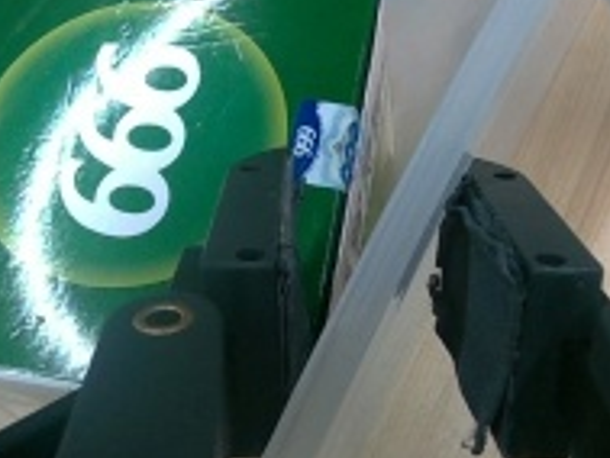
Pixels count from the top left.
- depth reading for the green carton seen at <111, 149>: 4.2 inches
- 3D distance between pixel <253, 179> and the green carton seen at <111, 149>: 1.0 inches
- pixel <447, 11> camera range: 8.3 inches
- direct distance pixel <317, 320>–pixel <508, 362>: 1.1 inches
